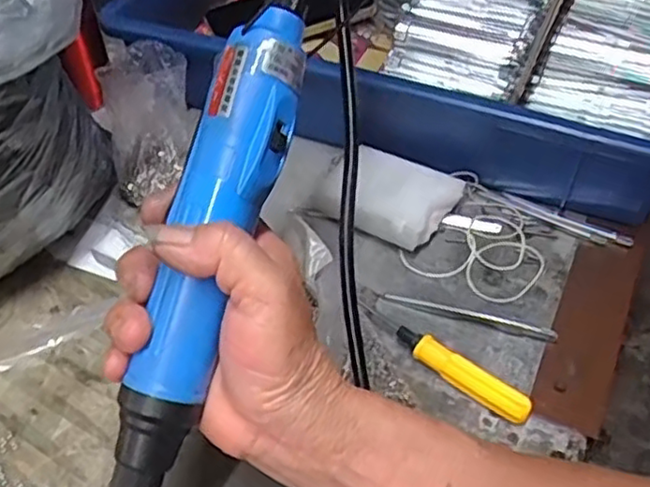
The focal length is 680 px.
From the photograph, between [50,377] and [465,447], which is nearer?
[465,447]

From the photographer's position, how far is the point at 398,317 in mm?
421

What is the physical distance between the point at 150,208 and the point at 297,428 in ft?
0.36

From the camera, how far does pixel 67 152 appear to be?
0.38m

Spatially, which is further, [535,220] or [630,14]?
[630,14]

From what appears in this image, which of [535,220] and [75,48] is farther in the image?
[75,48]

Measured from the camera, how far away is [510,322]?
15.67 inches

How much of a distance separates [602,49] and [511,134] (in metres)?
0.13

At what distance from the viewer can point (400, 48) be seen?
51.8cm

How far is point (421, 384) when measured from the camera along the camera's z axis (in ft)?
1.25

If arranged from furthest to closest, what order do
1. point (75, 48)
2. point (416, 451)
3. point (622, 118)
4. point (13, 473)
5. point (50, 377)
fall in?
point (75, 48) → point (622, 118) → point (50, 377) → point (13, 473) → point (416, 451)

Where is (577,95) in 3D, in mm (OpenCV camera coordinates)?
(170, -100, 459)

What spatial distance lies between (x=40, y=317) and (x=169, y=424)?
18.9 cm

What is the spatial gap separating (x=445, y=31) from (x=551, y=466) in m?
0.34

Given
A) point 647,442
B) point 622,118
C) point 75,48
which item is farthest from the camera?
point 647,442

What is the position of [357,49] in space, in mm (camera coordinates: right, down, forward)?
(28, -170, 596)

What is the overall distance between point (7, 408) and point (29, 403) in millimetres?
12

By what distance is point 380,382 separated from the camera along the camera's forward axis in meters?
0.37

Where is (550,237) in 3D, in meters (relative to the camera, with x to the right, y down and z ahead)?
(0.148, -0.004, 0.449)

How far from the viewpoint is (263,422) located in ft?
0.85

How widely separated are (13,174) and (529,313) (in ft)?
0.97

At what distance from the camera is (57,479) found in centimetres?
34.8

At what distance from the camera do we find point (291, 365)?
0.26 meters
